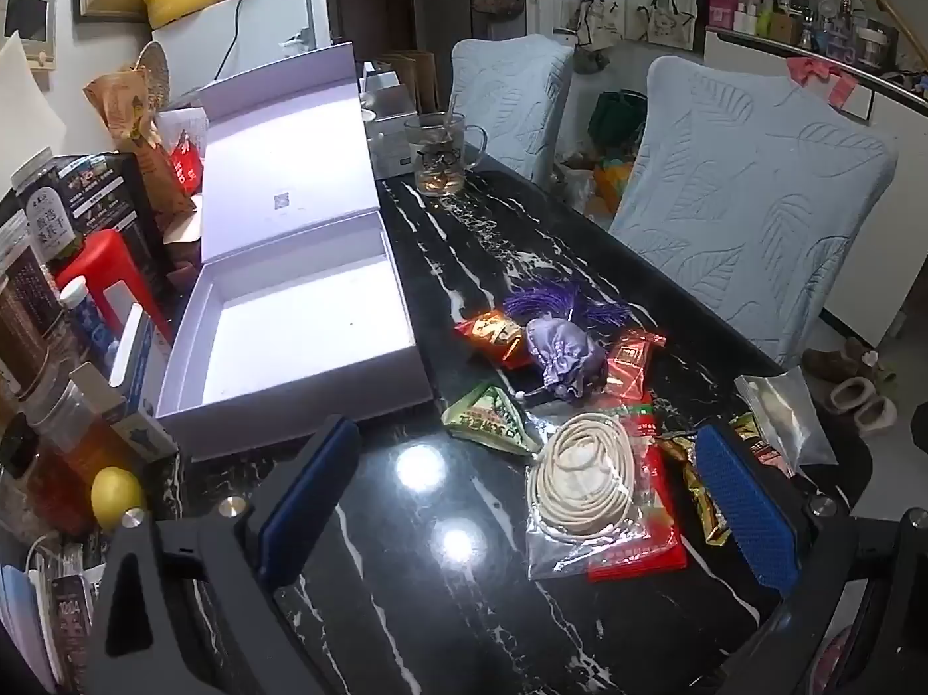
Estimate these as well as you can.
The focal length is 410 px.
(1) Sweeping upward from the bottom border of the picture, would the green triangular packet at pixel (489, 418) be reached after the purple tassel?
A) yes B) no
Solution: B
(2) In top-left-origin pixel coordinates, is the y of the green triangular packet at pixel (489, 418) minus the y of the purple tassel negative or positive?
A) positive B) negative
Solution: A
